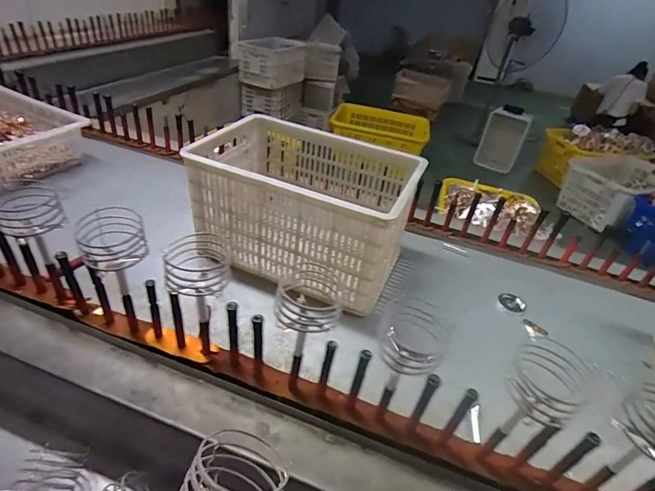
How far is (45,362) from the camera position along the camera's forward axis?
63.6 centimetres

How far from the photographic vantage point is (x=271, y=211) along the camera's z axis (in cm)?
79.1

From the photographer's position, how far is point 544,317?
89.0cm

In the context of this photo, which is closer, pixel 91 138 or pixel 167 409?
pixel 167 409

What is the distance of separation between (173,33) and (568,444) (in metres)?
2.333

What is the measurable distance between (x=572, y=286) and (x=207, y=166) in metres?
0.898

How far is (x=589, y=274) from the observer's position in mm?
1009

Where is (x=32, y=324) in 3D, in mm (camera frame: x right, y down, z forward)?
(-518, 138, 679)

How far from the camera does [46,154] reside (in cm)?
99.8

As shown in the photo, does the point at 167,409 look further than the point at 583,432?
Yes

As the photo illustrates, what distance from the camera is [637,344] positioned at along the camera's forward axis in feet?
2.816

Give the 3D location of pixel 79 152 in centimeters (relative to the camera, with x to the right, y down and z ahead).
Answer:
(-71.1, -26.8, 110.6)

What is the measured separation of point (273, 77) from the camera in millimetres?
2667

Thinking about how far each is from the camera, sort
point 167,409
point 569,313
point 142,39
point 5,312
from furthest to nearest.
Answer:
point 142,39, point 569,313, point 5,312, point 167,409

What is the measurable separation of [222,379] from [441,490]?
0.385 meters

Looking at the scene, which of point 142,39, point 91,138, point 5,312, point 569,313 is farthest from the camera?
point 142,39

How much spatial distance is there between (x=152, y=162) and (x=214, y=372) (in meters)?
0.802

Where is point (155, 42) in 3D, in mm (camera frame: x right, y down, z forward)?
(-853, -1007, 1919)

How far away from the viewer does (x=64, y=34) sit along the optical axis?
1557 mm

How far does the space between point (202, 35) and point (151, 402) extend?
2.172m

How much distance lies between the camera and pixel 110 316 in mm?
701

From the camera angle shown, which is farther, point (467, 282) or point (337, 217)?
point (467, 282)

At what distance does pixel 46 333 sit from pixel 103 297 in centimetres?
12.2
